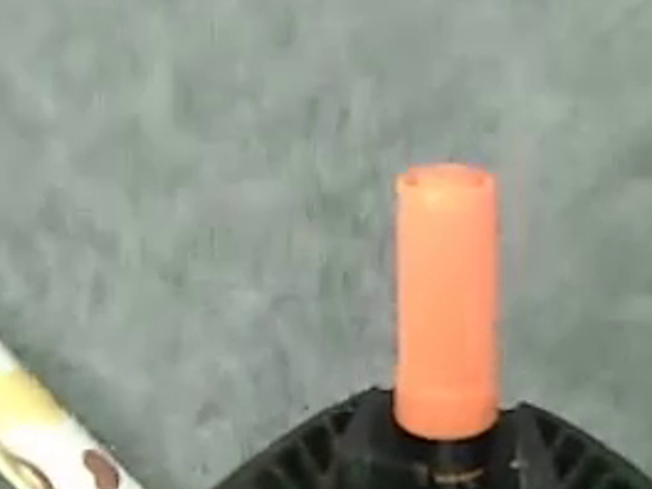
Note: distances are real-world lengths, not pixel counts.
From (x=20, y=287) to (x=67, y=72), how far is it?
39 mm

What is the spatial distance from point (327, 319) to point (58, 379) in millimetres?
50

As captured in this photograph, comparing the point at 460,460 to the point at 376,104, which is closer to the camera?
the point at 460,460

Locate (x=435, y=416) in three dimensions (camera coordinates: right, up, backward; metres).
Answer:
(0.012, -0.019, -0.123)

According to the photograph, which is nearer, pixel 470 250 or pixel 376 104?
pixel 470 250

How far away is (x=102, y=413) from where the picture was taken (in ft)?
0.71

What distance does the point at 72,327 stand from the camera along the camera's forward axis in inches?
8.43

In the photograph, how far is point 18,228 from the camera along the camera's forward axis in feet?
0.69

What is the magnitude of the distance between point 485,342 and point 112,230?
10.7cm

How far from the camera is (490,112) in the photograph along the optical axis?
221 millimetres

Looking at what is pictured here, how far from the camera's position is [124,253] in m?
0.21

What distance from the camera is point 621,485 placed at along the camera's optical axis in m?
0.11

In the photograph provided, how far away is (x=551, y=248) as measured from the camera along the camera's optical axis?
22.5cm

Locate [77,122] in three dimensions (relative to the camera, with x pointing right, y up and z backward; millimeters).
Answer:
(-44, 22, -211)

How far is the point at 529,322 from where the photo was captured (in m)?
0.23

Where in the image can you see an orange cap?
(448, 297)

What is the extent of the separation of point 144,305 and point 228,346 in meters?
0.02
